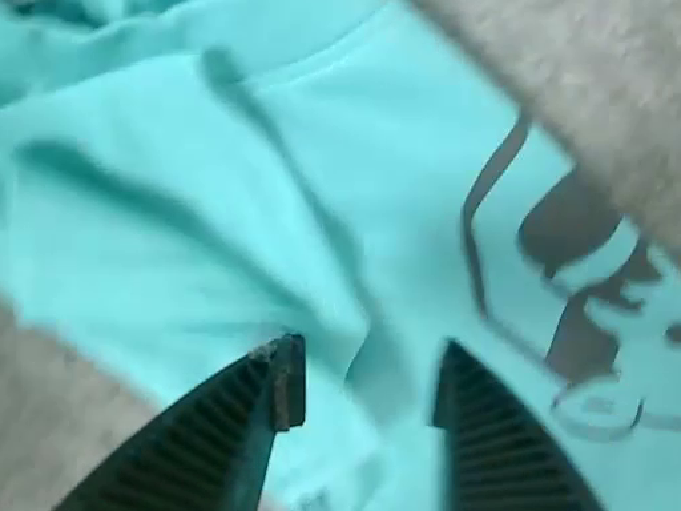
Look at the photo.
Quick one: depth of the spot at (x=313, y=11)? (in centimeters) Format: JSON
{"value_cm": 13.2}

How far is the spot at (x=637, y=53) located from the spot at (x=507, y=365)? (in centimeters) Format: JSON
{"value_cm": 9.5}

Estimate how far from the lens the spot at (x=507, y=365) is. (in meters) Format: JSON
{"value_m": 0.186}

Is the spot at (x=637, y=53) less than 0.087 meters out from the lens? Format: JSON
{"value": false}

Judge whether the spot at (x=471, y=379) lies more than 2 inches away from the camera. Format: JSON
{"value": true}

